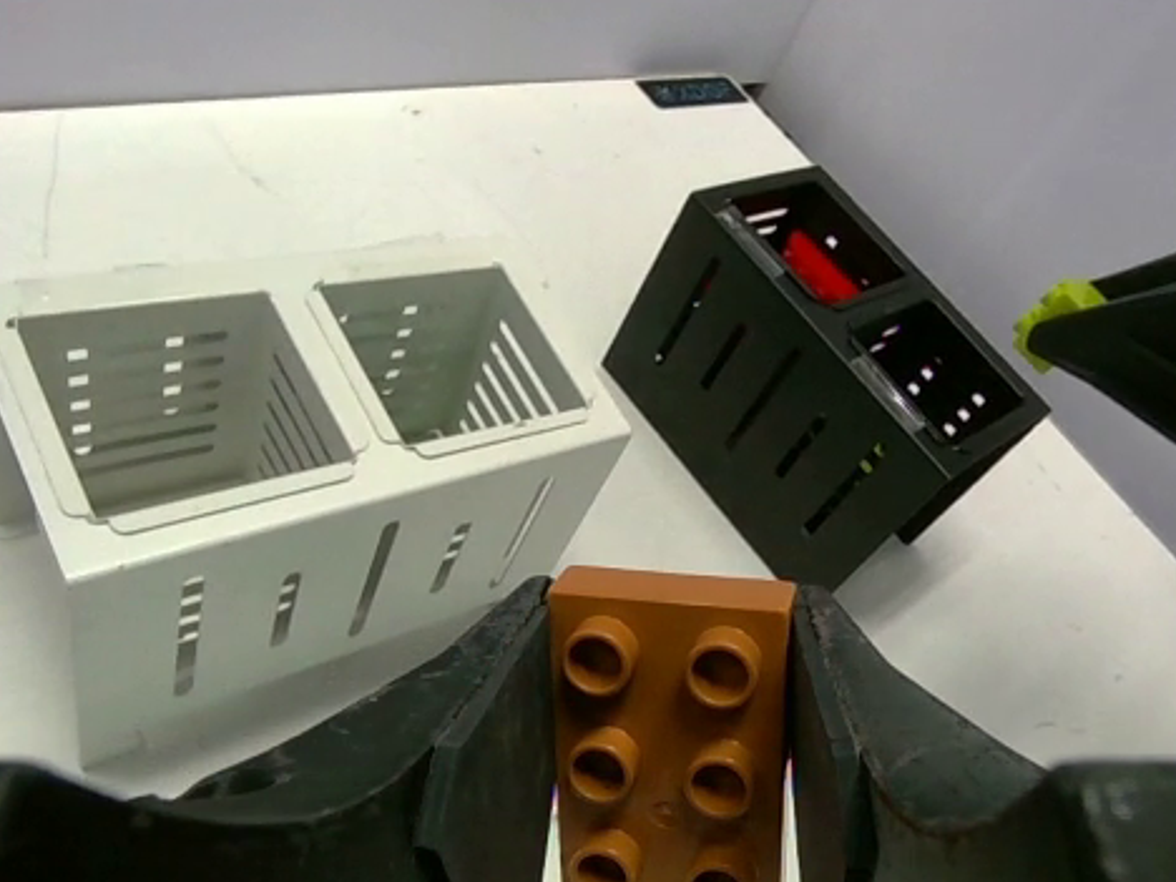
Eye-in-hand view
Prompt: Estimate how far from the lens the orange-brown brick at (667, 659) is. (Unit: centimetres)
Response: 13.0 centimetres

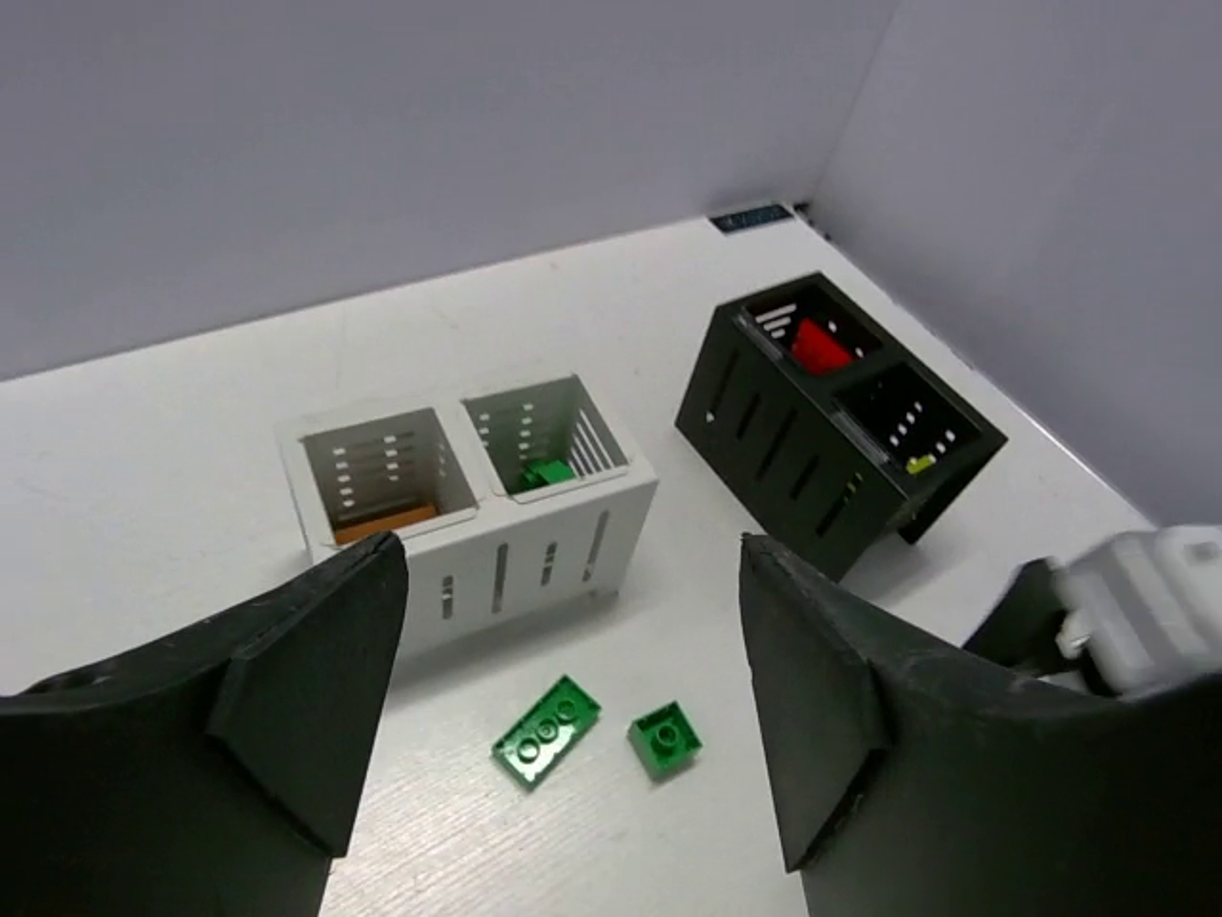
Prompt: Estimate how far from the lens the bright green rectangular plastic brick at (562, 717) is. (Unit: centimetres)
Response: 45.2 centimetres

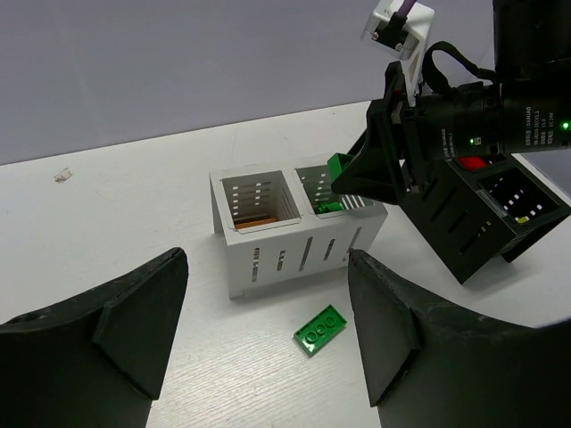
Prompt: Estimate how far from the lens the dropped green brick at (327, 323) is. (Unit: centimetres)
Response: 44.6 centimetres

